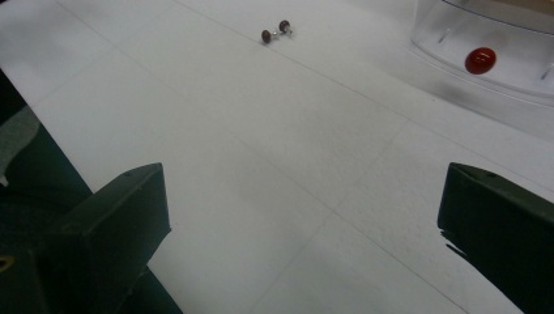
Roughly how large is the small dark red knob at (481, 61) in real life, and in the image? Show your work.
Actual size ≈ 1.6 cm
Endpoints: (471, 52), (489, 69)
Size in the image = √((489 − 471)² + (69 − 52)²) = 25 px
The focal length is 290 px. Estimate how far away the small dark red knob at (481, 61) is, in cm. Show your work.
Distance from the camera = focal length × actual size / size in the image = 290 × 1.6 / 25 = 18.6 cm
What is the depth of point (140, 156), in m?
0.237
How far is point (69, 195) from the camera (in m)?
0.228
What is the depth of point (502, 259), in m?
0.074
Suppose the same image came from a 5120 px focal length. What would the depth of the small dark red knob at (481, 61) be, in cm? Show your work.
Distance from the camera = focal length × actual size / size in the image = 5120 × 1.6 / 25 = 327.7 cm
